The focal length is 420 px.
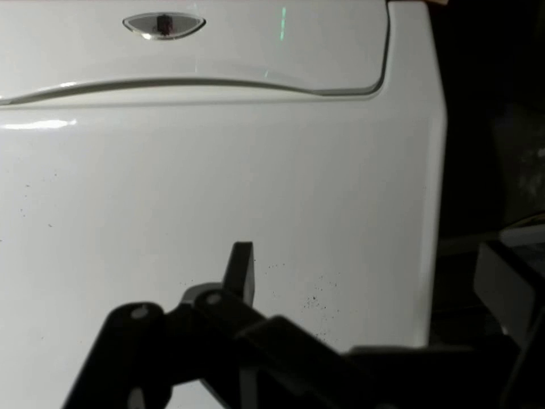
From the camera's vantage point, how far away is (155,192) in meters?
0.50

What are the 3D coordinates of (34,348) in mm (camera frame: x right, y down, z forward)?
(-303, 184, 542)

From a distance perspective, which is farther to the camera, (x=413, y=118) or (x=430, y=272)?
(x=430, y=272)

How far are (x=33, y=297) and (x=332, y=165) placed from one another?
1.321ft

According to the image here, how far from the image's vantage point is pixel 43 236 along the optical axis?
1.655ft

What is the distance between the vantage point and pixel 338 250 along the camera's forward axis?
0.54 m

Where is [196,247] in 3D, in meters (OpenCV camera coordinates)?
(-0.094, 0.054, 0.523)

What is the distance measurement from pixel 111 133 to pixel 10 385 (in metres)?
0.36

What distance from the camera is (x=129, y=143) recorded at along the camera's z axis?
1.589 feet

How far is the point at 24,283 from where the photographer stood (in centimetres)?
51.8

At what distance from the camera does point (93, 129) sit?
47.7cm

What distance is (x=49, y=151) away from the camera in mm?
480

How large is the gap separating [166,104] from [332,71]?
19.9 cm

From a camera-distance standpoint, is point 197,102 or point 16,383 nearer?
point 197,102

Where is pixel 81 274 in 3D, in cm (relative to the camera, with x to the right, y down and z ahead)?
(-23.4, 8.6, 52.1)

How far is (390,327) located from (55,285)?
0.44m

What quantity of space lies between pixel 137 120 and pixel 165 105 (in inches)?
1.40

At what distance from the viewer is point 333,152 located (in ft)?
1.66

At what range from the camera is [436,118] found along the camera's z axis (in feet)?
1.65

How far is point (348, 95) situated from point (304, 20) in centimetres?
10.6

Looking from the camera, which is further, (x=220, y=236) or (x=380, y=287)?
(x=380, y=287)
